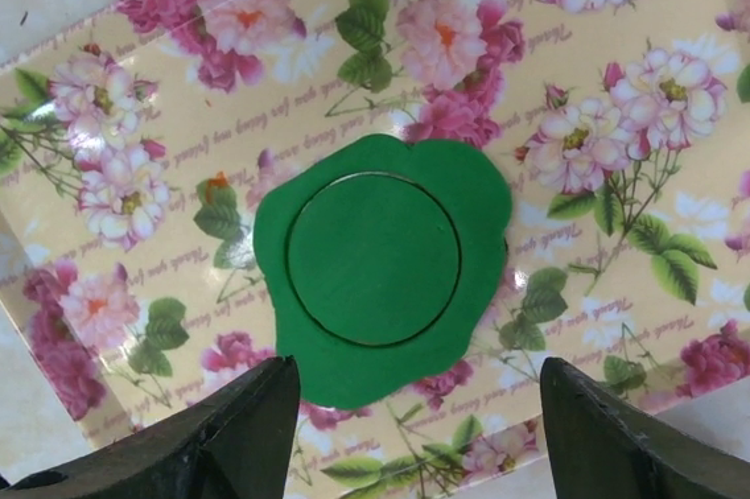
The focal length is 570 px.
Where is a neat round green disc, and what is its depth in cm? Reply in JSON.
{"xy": [373, 260], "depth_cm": 21.5}
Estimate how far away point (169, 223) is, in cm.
21.7
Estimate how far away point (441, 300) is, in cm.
21.8
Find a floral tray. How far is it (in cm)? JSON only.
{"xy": [676, 128], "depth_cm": 20.7}
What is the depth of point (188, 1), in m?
0.20
